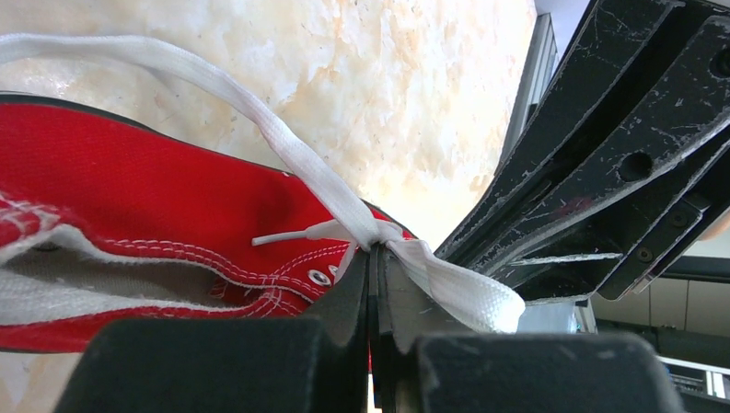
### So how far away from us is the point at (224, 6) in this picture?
approximately 168 mm

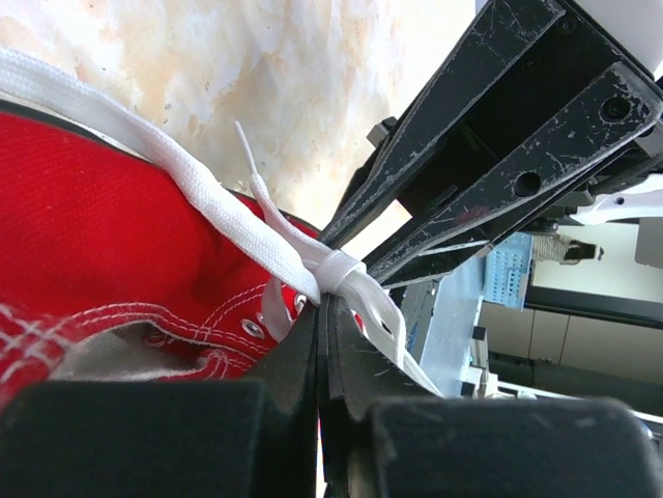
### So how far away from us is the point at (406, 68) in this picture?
approximately 371 mm

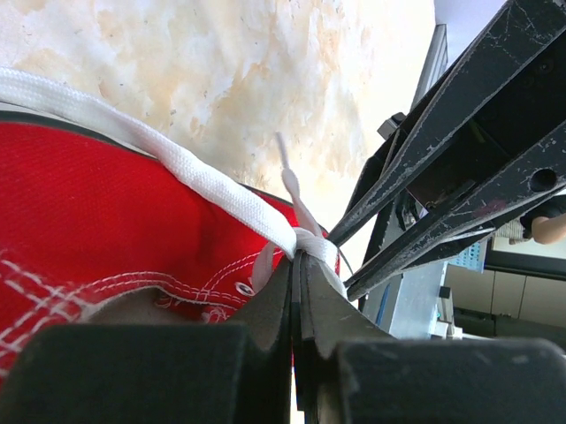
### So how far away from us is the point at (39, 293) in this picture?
approximately 91 mm

